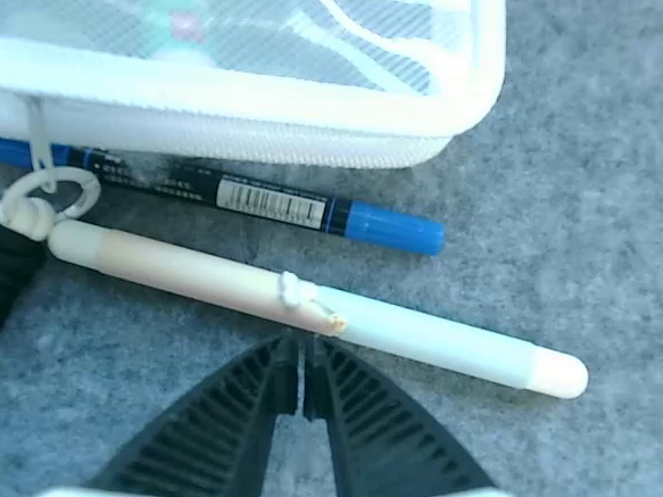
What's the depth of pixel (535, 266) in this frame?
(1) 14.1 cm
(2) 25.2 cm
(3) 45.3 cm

1

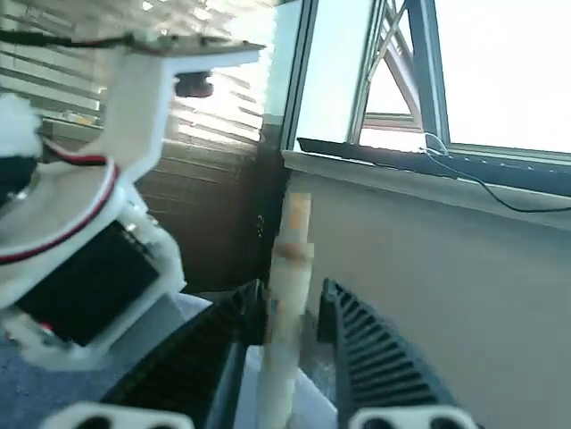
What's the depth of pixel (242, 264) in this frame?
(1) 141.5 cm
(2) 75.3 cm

2

